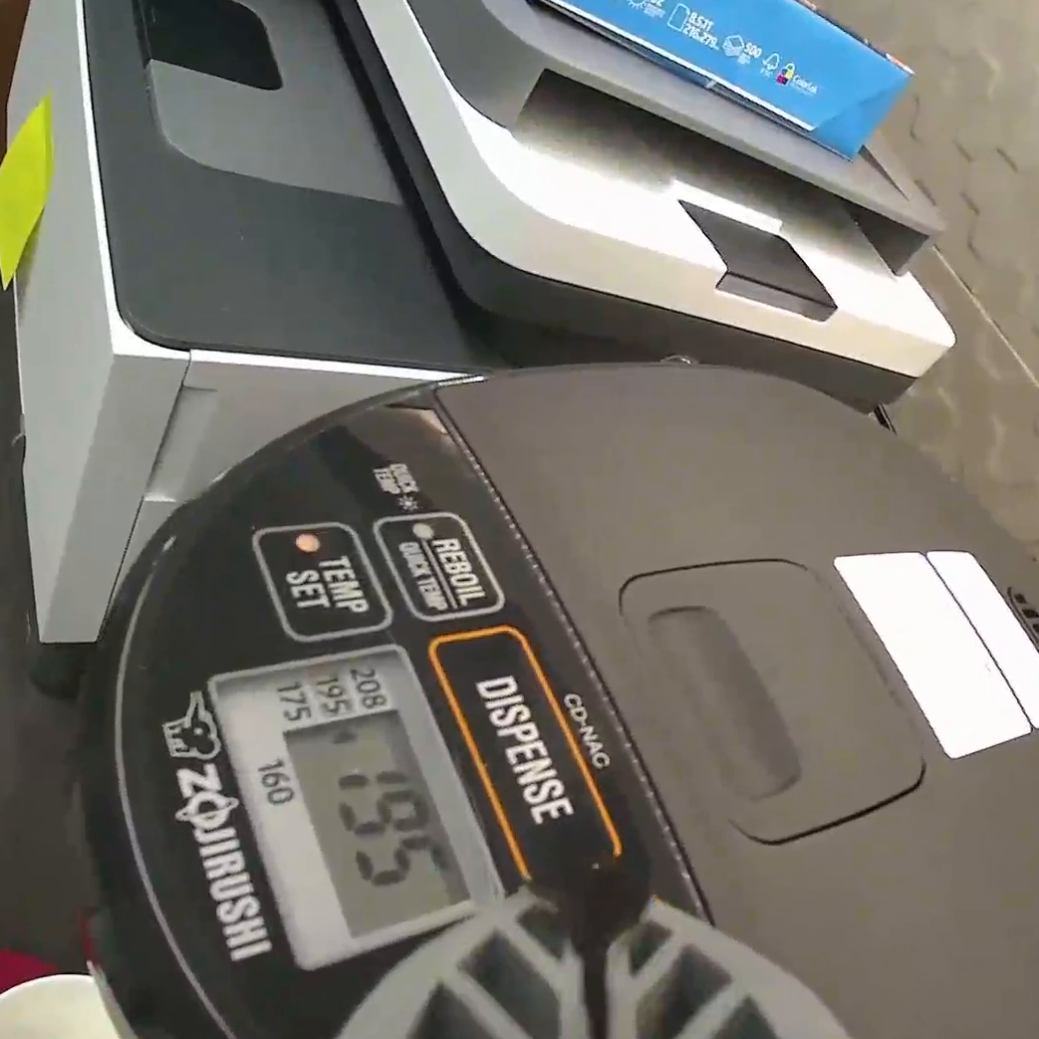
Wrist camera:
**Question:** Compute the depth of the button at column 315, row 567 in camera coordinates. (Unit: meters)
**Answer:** approx. 0.16m

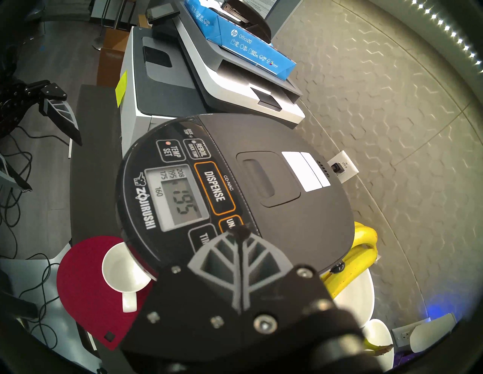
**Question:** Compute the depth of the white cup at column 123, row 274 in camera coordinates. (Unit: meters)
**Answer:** approx. 0.26m

